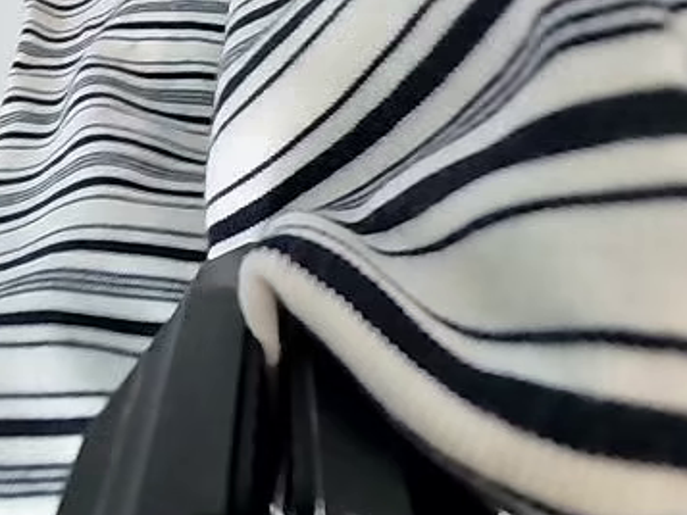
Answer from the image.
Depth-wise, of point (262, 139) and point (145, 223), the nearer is point (262, 139).
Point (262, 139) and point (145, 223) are 4.9 cm apart.
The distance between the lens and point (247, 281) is 6.6 cm.
